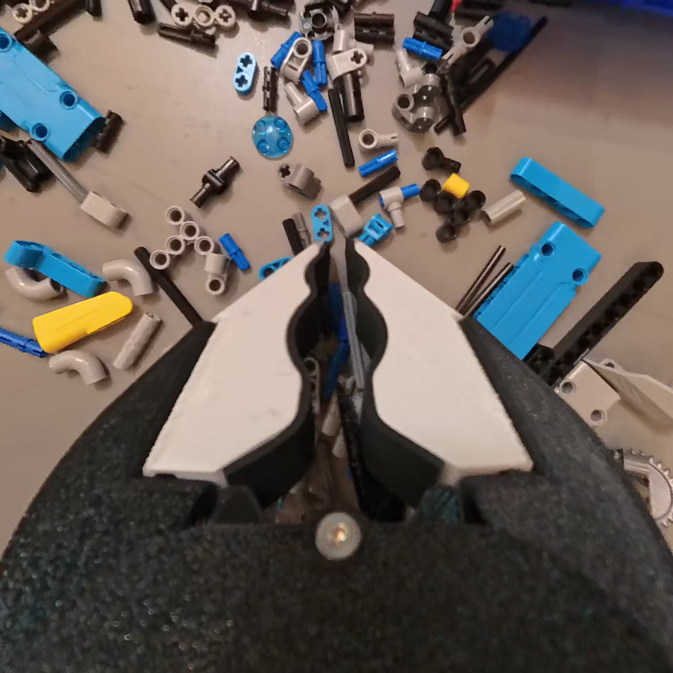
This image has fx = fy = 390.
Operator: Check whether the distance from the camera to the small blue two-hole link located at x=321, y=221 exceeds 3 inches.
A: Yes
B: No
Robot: A
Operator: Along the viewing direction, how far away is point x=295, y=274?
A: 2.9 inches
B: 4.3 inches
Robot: B
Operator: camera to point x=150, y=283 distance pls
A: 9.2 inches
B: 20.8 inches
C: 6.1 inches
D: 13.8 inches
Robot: C
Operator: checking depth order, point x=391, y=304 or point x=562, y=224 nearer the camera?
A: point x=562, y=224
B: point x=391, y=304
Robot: B
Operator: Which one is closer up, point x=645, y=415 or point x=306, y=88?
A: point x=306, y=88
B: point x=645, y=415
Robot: A
